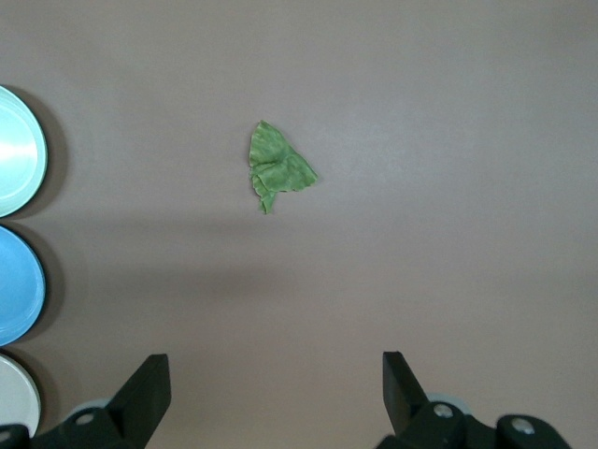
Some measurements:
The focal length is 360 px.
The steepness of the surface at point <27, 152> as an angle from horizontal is 5 degrees.
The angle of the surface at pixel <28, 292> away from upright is 84 degrees.
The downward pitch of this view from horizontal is 83 degrees.
